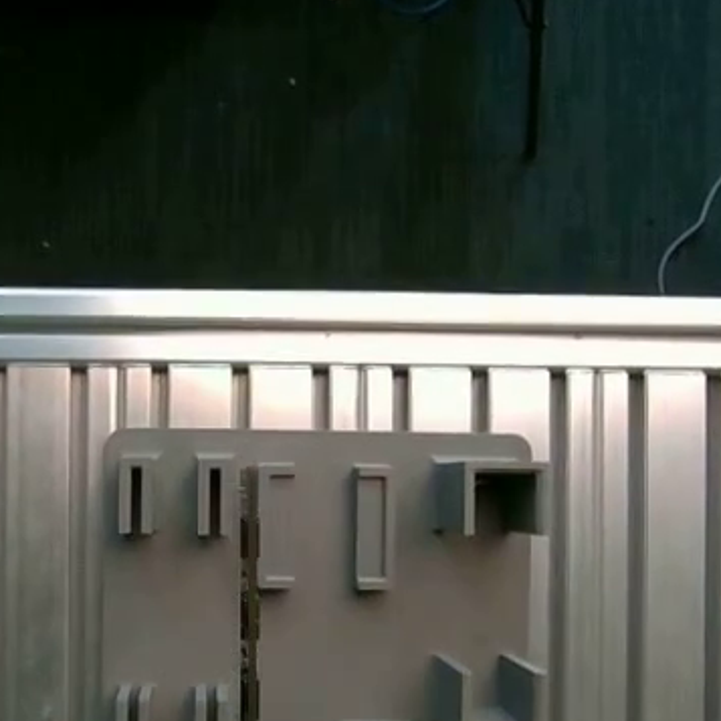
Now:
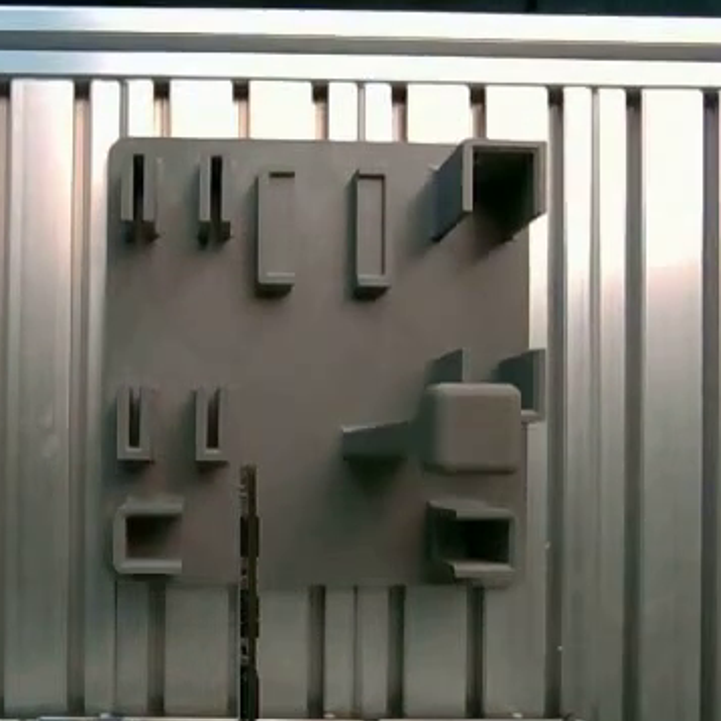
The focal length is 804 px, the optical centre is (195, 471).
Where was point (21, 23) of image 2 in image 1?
[17, 307]
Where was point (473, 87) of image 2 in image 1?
[476, 369]
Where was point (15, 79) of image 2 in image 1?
[11, 363]
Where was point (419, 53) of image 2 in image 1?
[421, 333]
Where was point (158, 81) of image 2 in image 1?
[156, 365]
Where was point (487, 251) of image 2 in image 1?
[489, 550]
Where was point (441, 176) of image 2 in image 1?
[443, 473]
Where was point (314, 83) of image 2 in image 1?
[314, 366]
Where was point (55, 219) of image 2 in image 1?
[53, 501]
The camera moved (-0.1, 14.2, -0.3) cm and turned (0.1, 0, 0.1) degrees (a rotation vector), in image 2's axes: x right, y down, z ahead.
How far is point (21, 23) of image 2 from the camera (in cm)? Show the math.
Match in image 1: (17, 307)
Lens distortion: small
With the camera's turn undone = (17, 307) rotated by (-0.1, 0, -0.1) degrees = (17, 309)
Disparity in y = 309 - 23 = 286 px
Pixels from centre = 309 - 471 = -162 px
Depth = (focal length * move down - pixels from centre * move ahead) / disparity = (804 * 14.2 - (-162) * (-0.3)) / 286 = (11416.8 - 48.6) / 286 = 11368.2 / 286 = 39.7 cm
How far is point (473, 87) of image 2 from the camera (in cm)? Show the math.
Match in image 1: (476, 369)
Lens distortion: small
With the camera's turn undone = (476, 369) rotated by (-0.1, 0, -0.1) degrees = (476, 370)
Disparity in y = 370 - 87 = 283 px
Pixels from centre = 370 - 471 = -101 px
Depth = (focal length * move down - pixels from centre * move ahead) / disparity = (804 * 14.2 - (-101) * (-0.3)) / 283 = (11416.8 - 30.3) / 283 = 11386.5 / 283 = 40.2 cm
